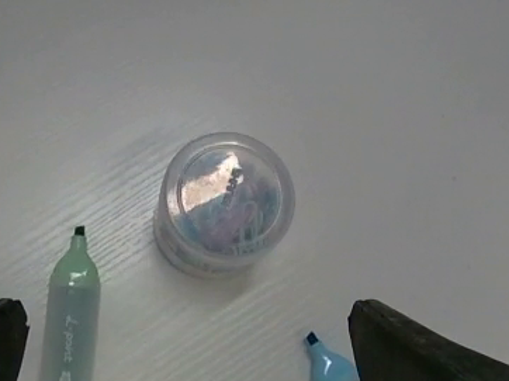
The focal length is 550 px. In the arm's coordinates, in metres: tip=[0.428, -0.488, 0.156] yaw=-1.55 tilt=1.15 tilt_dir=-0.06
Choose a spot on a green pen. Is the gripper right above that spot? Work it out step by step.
Green pen: pixel (73, 291)
Where the gripper would land: (151, 346)
Error right in the image ≈ -0.038 m
Error up in the image ≈ 0.024 m
Image right, in the arm's axes = (cos(yaw), sin(yaw)) = (cos(-1.55), sin(-1.55)) = (0.021, -1.000)
Image up, in the arm's axes = (-sin(yaw), cos(yaw)) = (1.000, 0.021)
Move = error right · image right + error up · image up = -0.038 · (0.021, -1.000) + 0.024 · (1.000, 0.021) = (0.023, 0.039) m
Goal = tip + move = (0.428, -0.488) + (0.023, 0.039) = (0.451, -0.449) m
Distance to move = √(0.023² + 0.039²) = 0.045 m
Lined up (within 0.02 m)? 0.045 ≥ 0.02, so no
